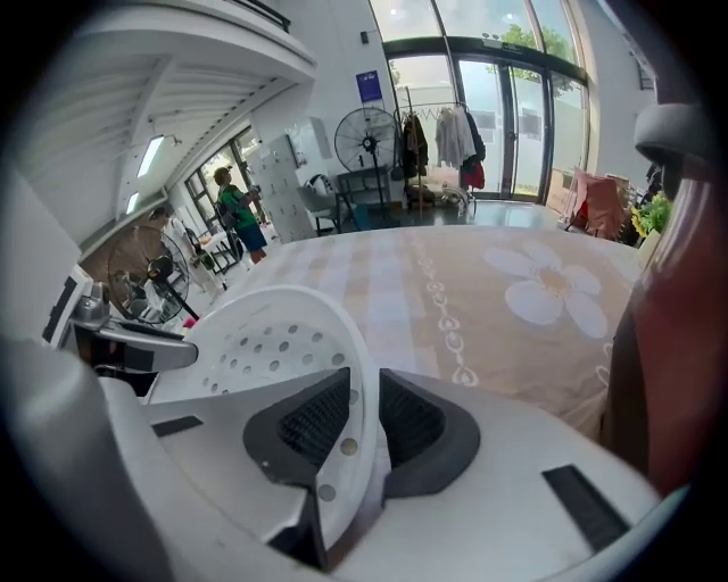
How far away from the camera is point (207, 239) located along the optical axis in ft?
9.135

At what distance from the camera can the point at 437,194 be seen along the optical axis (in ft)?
7.285

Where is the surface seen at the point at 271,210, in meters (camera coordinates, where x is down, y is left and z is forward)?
(-1.359, 1.644, 2.673)

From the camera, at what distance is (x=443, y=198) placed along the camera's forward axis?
2.194 meters

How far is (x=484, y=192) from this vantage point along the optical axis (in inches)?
92.52

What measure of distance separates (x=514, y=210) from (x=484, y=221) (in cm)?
81.9

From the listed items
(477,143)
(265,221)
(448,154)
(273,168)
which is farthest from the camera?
(265,221)

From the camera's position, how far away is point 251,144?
2.393 meters

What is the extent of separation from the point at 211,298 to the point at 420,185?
375.5 cm

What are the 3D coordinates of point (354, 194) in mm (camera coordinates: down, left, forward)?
(-1466, 162, 2519)

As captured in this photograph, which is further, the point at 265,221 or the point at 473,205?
the point at 265,221

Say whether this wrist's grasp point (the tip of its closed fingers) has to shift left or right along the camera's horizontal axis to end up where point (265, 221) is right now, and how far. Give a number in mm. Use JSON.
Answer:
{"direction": "left", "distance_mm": 2276}

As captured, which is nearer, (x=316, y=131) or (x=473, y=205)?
(x=316, y=131)

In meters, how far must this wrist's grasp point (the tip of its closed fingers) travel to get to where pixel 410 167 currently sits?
2.695

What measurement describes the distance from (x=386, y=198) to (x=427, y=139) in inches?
43.10

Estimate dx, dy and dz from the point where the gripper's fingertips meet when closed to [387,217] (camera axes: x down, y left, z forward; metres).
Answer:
(-1.054, -0.330, 2.235)

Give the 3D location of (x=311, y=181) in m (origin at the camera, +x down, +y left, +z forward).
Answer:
(-0.984, 0.493, 1.404)

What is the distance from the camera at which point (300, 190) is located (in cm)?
144.1

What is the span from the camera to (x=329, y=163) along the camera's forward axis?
2233 mm

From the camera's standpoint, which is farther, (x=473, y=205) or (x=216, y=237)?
(x=216, y=237)

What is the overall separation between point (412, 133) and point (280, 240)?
279.4 centimetres

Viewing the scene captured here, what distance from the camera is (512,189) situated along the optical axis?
7.055 feet

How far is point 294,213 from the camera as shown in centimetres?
263.5

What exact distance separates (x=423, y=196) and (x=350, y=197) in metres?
1.120

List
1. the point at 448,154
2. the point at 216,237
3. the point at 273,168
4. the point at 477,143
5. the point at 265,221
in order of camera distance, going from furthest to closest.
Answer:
the point at 265,221 > the point at 216,237 > the point at 273,168 > the point at 448,154 > the point at 477,143

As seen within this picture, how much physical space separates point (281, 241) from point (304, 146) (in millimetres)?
1743
